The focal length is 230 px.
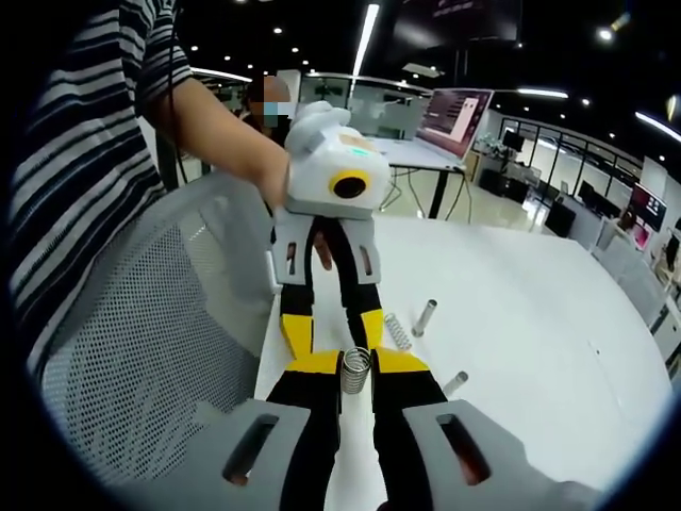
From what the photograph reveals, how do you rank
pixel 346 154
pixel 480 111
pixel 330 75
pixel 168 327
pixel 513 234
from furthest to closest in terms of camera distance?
1. pixel 330 75
2. pixel 513 234
3. pixel 480 111
4. pixel 168 327
5. pixel 346 154

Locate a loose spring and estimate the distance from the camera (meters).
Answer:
[356, 368], 0.113 meters

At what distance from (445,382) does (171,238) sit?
0.341 m

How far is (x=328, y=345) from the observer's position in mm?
248

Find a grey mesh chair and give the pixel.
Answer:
(150, 320)

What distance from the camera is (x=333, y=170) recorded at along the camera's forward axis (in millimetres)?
138

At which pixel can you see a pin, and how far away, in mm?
(425, 315), 246 mm

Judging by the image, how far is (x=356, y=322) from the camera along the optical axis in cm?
17.3

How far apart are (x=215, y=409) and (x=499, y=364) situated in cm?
34.7

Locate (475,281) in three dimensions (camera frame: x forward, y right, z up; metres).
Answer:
(0.373, 0.236, -0.054)

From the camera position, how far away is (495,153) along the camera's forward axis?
385.9 cm

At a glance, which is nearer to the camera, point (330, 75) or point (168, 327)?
point (168, 327)

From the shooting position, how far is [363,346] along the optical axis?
0.165m

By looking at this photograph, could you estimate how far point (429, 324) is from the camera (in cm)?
28.7

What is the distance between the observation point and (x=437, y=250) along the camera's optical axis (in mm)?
452

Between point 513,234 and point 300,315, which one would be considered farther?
point 513,234

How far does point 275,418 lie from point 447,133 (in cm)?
74.2

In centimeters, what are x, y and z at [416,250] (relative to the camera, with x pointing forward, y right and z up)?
(44.3, 13.7, 0.4)

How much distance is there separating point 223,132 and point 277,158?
0.250 feet

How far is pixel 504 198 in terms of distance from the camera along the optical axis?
159.88 inches
